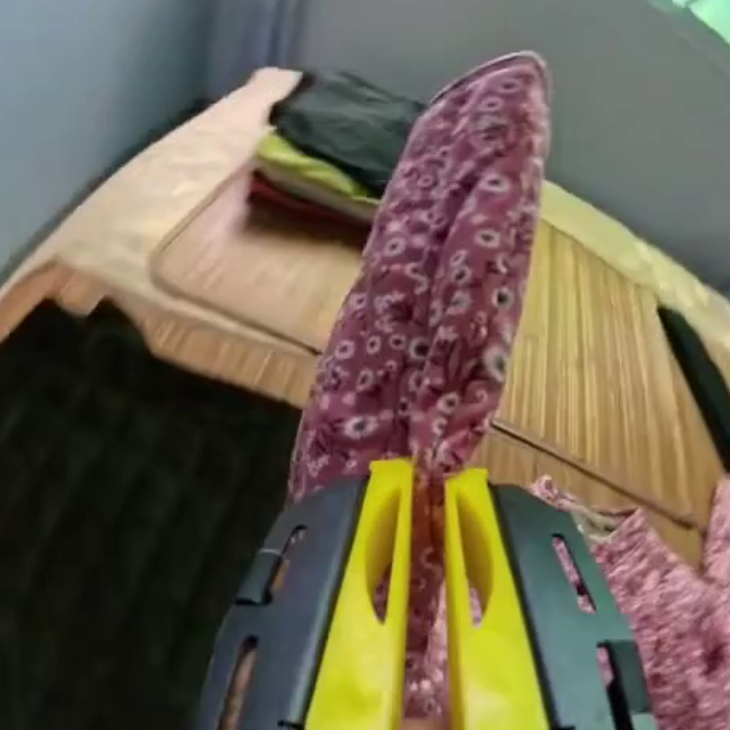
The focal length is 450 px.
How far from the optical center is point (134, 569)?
0.209 m

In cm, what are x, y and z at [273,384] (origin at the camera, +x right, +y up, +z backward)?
(-6.2, -1.2, -30.3)

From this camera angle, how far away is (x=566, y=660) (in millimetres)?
59

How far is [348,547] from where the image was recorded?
87mm

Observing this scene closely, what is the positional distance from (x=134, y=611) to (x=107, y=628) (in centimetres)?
1.8

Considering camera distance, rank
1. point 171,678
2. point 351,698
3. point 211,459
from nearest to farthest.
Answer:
point 351,698
point 171,678
point 211,459

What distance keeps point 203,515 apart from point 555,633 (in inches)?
8.58

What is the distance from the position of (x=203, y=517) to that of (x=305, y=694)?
20.0cm

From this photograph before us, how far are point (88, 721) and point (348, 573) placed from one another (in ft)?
0.665

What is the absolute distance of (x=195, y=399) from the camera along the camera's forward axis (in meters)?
0.281

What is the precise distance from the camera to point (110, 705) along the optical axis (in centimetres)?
16.3

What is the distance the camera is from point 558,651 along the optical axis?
0.199 ft

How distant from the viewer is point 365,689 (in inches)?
2.30

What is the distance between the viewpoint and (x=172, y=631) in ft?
0.641

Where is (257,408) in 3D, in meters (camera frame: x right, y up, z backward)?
(-0.070, -0.026, -0.288)

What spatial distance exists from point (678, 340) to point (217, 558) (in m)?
0.635

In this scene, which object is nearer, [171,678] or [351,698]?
[351,698]

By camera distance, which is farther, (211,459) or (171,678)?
(211,459)

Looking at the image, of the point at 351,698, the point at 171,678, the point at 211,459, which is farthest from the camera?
the point at 211,459

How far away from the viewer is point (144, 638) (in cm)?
18.9

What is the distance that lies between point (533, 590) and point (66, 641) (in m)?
0.233

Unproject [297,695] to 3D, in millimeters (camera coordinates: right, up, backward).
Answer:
(-12, -50, -57)
